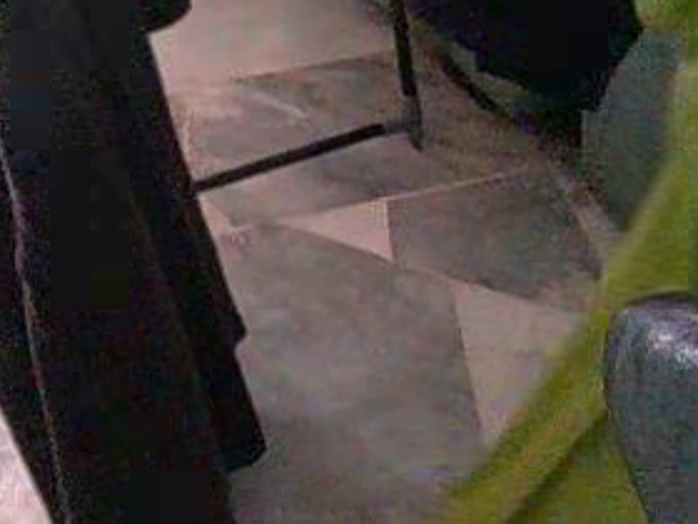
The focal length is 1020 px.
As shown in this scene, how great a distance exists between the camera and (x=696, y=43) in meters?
0.48

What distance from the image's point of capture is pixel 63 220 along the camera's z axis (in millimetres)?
443

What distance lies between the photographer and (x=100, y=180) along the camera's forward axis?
448 millimetres

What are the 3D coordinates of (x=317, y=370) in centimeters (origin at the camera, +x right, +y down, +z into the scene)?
(-3.3, 11.1, 104.4)

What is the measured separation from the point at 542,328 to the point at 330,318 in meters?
0.22

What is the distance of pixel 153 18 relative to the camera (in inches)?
31.92

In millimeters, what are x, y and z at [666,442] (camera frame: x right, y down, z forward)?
(27, 16, 93)

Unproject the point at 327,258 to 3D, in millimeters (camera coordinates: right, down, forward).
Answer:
(-25, -4, 1160)

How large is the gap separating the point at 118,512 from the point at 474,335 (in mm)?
580

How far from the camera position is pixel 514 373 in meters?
1.05

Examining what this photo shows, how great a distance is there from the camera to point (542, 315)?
110.5 centimetres

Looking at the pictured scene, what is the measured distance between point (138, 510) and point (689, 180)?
1.117 ft

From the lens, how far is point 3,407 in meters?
0.59

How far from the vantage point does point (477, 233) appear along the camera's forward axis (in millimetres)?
1191

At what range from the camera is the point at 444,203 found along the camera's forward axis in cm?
122.8
